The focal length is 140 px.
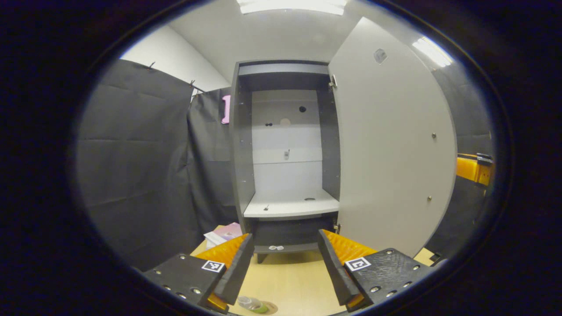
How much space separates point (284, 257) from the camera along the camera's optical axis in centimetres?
58.2

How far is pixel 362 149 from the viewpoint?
0.352 m

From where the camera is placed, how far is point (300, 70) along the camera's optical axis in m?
0.475

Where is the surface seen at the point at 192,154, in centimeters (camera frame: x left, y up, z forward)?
(79.9, 4.6, 111.2)

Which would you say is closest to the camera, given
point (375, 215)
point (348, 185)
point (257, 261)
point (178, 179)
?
point (375, 215)

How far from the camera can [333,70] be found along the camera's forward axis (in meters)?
0.433

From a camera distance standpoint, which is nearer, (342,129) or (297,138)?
(342,129)

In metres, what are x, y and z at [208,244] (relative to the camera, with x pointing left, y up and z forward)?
(0.420, -0.570, 0.603)

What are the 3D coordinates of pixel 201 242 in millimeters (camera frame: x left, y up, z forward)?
(764, -920, 982)

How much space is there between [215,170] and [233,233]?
0.623 metres

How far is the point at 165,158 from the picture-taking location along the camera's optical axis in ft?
2.840

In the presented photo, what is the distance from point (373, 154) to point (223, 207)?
121.1 centimetres

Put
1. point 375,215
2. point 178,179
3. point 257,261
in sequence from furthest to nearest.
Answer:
point 178,179 → point 257,261 → point 375,215

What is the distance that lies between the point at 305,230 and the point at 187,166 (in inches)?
45.42

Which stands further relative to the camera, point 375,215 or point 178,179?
point 178,179

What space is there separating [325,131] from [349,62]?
0.417m

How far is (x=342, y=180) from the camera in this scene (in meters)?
0.486

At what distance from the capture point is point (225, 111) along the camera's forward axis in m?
1.164

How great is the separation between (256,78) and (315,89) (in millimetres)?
357

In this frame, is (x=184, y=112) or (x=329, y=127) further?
(x=184, y=112)

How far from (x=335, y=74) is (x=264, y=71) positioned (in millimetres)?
290

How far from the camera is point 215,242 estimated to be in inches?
23.61

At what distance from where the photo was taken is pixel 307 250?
1.556ft
